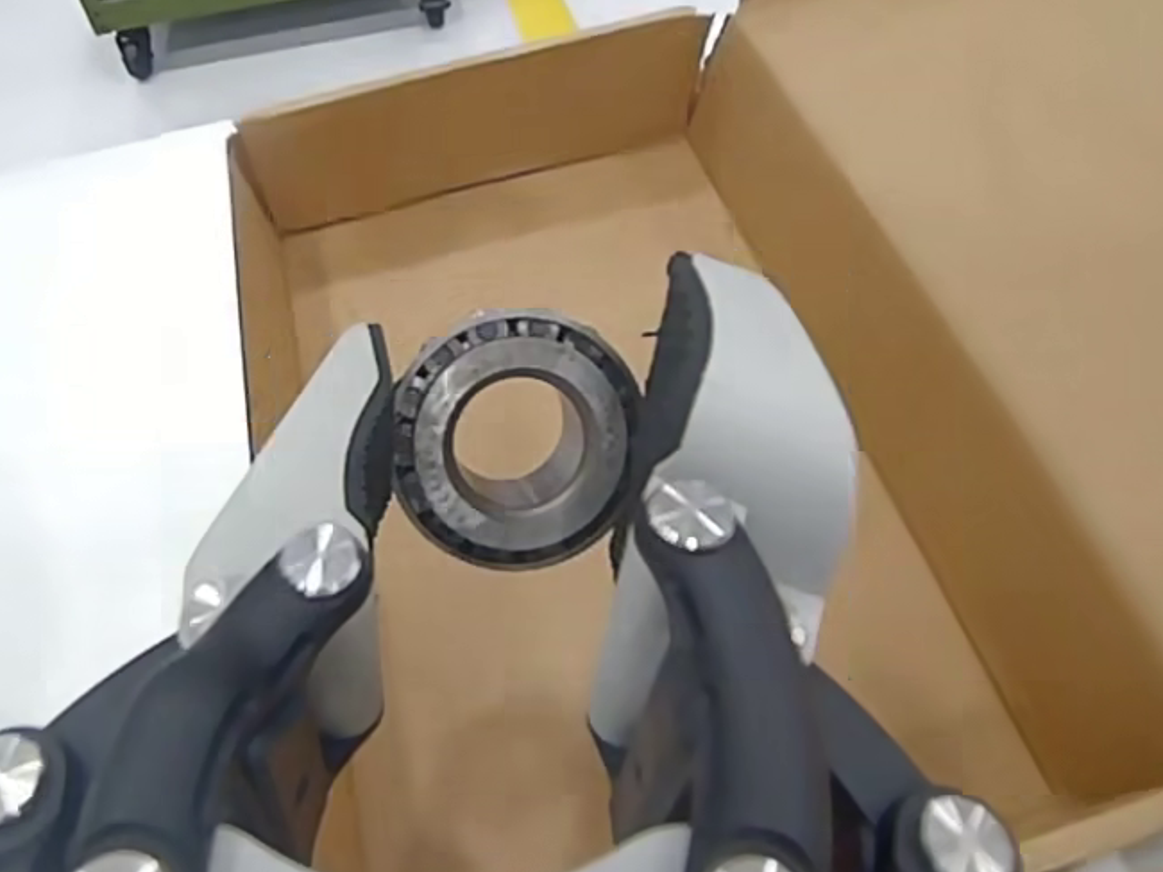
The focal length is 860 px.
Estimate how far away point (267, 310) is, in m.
0.329
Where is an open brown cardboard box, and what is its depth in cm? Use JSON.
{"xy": [473, 117], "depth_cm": 37.3}
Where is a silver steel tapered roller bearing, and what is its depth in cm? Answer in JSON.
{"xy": [516, 502], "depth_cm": 12.3}
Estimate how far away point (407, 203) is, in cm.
39.9
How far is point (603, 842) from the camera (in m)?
0.241
